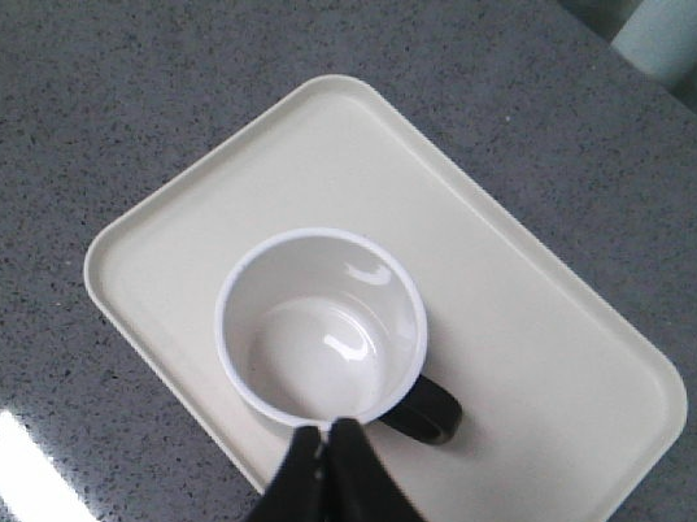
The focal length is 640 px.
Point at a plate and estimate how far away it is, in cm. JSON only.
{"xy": [575, 405], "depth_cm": 36.6}
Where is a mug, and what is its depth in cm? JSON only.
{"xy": [321, 314], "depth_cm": 37.3}
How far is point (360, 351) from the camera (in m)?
0.37
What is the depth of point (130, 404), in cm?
35.2
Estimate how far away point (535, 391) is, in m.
0.37
